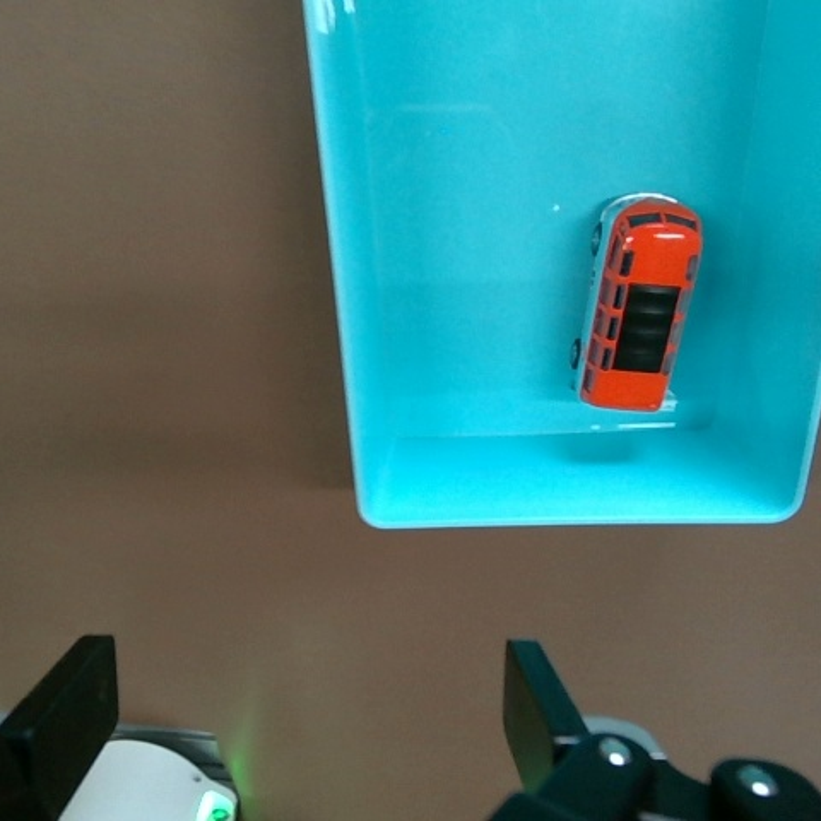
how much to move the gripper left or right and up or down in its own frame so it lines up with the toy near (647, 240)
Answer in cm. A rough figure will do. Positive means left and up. [-17, 13]
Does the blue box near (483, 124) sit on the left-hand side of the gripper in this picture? No.
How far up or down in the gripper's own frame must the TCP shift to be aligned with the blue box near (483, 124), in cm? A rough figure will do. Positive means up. 20
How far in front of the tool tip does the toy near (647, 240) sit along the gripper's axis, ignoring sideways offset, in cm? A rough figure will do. 20
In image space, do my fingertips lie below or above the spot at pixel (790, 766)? Above.
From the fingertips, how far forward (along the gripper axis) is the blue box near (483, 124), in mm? 245
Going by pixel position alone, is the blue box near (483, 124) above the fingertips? Yes.
